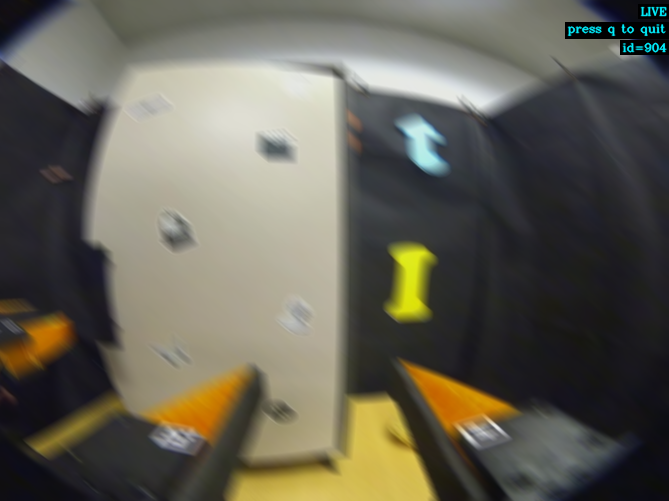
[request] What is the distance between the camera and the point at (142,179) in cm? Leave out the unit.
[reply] 26.9
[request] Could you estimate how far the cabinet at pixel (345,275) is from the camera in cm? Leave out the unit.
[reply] 36.7
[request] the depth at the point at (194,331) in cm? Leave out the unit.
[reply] 30.6
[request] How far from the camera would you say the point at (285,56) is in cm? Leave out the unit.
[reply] 94.6
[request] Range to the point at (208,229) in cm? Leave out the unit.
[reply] 30.6
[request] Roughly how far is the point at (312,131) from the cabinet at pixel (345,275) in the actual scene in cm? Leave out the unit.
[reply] 23.3
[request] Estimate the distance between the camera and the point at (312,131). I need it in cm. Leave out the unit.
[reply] 34.6
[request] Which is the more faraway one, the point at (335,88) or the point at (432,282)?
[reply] point at (432,282)
